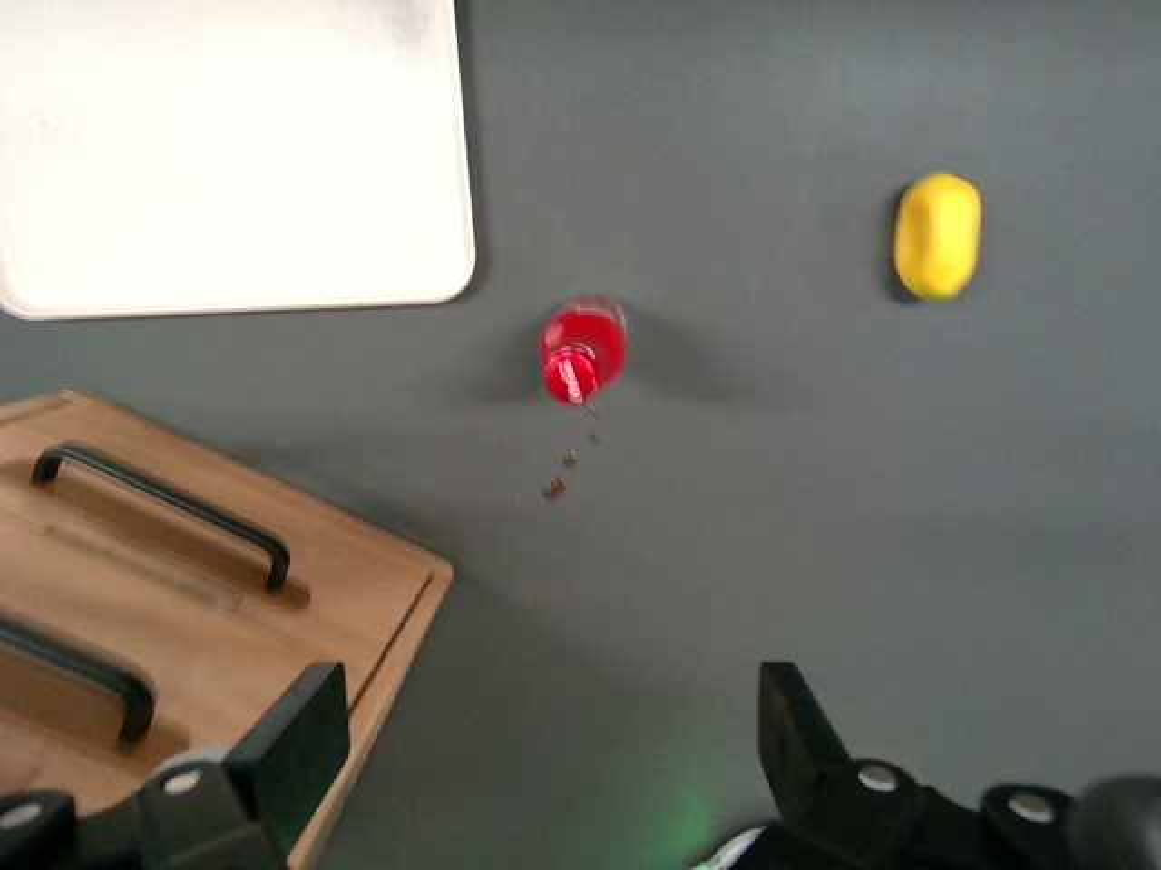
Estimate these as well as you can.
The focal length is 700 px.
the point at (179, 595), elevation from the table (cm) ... 16.7
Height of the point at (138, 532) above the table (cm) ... 13.3
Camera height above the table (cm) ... 52.2
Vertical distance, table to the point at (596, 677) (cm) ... 0.0
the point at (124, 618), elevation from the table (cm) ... 20.1
